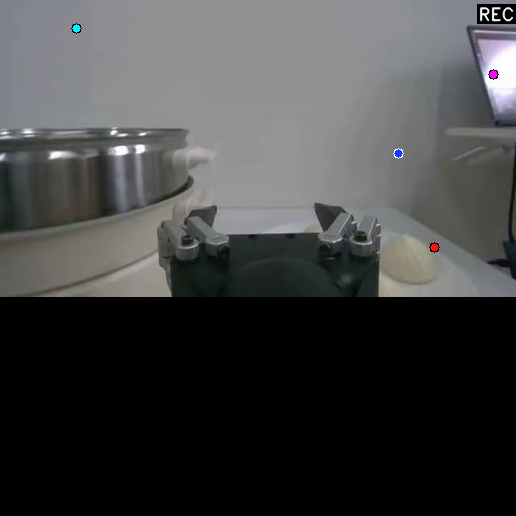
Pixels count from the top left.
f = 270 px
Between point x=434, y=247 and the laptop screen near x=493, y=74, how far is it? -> I'd say 44.4 centimeters.
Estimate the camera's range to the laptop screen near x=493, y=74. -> I'd say 62.3 centimeters.
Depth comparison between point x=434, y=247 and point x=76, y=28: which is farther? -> Point x=76, y=28 is the more distant one.
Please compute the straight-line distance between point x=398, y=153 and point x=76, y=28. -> Roughly 89.4 centimeters in a straight line.
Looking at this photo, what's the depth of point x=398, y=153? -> Depth: 74.2 centimeters.
